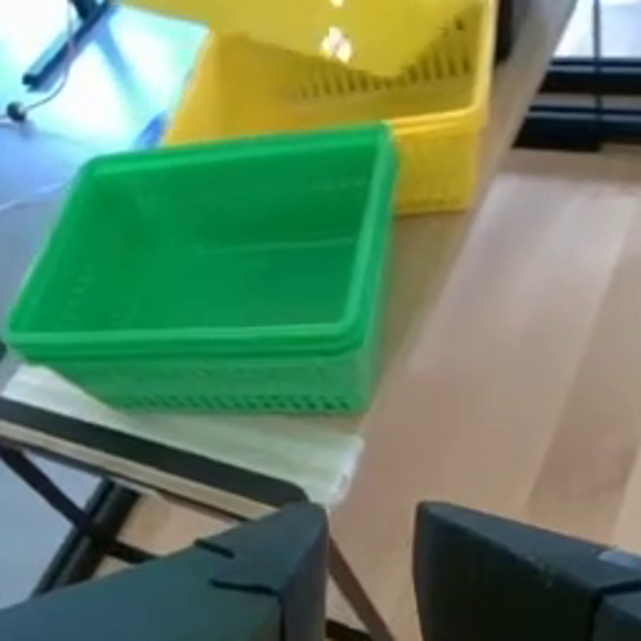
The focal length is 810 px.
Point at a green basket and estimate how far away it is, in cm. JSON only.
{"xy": [198, 308], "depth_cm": 40.3}
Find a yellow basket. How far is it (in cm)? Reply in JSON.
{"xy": [352, 8], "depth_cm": 37.8}
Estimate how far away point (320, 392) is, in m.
0.326
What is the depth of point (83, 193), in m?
0.383
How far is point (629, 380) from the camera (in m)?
0.498
